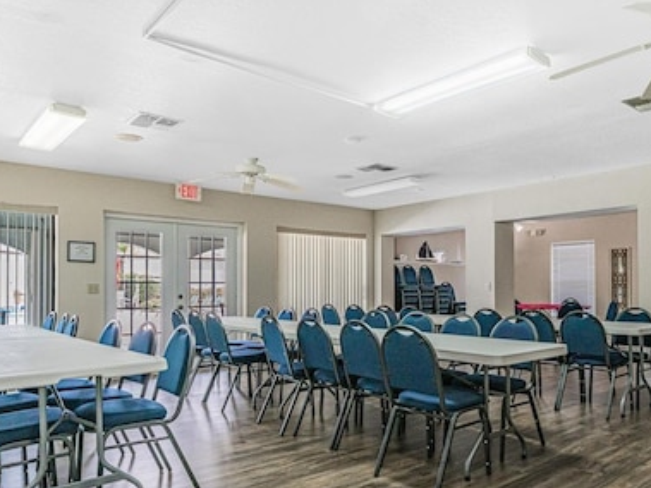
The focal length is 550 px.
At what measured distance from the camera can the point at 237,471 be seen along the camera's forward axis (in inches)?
132

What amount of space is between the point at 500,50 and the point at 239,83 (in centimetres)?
172

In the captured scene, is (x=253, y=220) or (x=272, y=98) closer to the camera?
(x=272, y=98)

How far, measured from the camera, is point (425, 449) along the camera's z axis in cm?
368

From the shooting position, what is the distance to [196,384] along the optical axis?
6406 mm

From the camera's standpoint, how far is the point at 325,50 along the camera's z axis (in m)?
3.31

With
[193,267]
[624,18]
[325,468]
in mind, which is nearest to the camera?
[624,18]

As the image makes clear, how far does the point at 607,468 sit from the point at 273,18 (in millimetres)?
3238

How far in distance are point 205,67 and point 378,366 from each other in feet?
7.10

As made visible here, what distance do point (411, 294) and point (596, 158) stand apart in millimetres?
4277

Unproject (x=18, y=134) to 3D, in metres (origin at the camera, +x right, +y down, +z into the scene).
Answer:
(-2.79, -0.98, 5.32)

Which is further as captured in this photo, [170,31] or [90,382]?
[90,382]

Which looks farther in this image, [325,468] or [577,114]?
[577,114]

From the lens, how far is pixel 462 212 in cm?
841

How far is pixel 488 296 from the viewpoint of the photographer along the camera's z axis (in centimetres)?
796

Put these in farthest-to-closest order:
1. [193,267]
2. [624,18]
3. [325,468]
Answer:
[193,267], [325,468], [624,18]

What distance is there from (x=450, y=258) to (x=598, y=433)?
8.32m

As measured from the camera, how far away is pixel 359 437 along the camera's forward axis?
4041 mm

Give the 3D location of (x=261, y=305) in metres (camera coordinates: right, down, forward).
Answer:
(-0.93, 0.92, 8.33)

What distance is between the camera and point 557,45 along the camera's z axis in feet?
10.3

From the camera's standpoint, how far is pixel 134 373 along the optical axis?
2.65m

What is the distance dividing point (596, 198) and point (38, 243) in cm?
674

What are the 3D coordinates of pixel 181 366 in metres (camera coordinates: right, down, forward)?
(-0.78, 0.67, 3.04)
